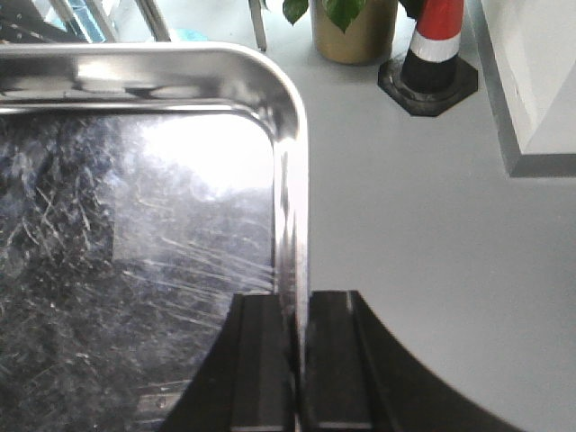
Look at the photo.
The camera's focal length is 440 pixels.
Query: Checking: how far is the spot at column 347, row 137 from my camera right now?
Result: ~143.4 centimeters.
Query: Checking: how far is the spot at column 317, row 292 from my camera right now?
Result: ~12.3 centimeters.
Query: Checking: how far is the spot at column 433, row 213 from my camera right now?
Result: ~127.8 centimeters.
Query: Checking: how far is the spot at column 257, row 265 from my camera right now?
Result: ~20.1 centimeters.
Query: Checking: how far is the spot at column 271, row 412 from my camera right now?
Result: ~8.4 centimeters.
